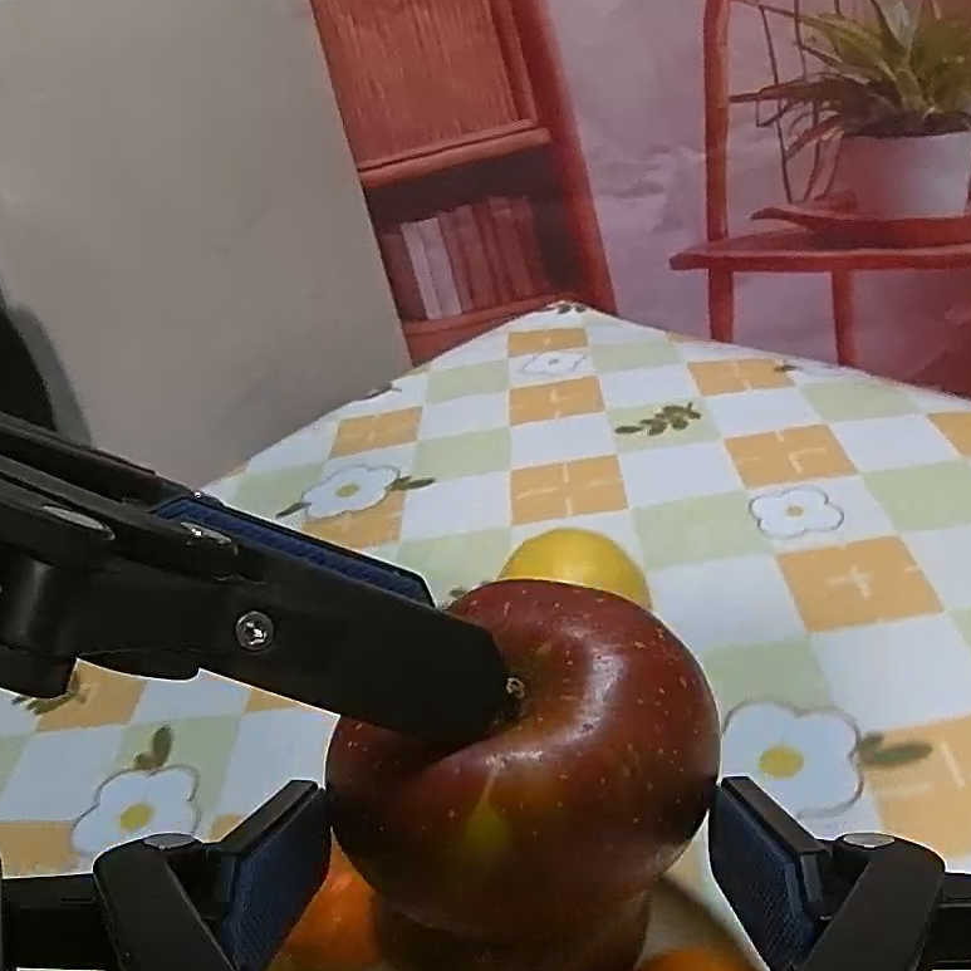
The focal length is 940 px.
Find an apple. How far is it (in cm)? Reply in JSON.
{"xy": [531, 833], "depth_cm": 12.2}
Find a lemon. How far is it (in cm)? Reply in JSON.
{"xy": [559, 554], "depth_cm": 32.0}
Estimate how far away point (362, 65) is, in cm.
76.4
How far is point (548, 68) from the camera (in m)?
0.762
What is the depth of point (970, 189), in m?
0.795
